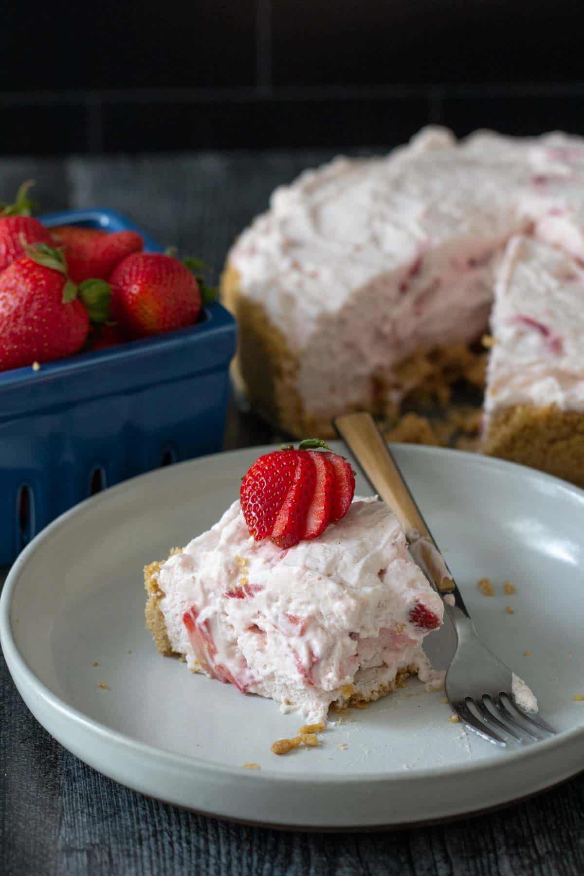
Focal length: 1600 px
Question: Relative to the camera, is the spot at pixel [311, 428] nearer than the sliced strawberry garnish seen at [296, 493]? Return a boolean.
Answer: False

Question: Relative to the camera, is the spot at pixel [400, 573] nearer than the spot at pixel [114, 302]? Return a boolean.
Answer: True

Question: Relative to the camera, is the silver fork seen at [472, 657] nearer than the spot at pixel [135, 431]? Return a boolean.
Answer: True

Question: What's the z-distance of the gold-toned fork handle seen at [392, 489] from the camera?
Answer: 61.4 cm.

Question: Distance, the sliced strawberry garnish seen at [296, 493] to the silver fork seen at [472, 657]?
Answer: 8.1 cm.

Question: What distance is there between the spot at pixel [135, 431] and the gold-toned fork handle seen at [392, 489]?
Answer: 10.9 cm.

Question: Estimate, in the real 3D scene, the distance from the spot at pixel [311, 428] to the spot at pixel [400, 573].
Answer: 22.6 cm.

